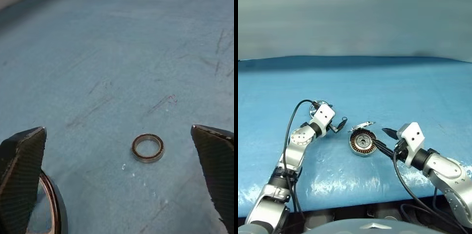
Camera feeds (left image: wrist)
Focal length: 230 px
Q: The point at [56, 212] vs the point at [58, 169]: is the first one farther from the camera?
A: no
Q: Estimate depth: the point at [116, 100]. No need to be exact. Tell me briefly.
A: About 18 centimeters.
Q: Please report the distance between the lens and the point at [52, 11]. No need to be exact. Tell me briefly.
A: That's 36 centimeters.
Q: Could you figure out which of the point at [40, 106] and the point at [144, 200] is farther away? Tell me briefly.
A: The point at [40, 106] is farther.
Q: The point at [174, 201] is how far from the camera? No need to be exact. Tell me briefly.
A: Roughly 12 centimeters.
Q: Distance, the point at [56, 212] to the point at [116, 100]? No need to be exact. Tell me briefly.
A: ~10 centimeters
